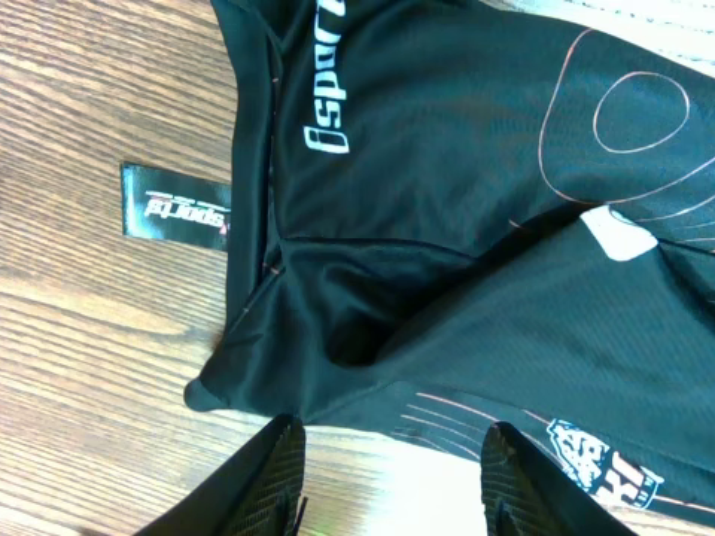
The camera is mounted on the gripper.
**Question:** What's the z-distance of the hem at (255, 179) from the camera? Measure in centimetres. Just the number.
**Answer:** 18.0

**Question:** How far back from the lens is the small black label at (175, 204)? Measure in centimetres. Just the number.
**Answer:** 19.8

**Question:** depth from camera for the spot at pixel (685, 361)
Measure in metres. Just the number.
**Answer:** 0.170

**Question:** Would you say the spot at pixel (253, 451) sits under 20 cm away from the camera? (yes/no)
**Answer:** Yes.

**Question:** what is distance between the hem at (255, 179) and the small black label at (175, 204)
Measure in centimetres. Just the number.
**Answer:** 4.0

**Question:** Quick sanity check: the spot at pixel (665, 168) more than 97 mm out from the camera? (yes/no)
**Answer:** Yes.

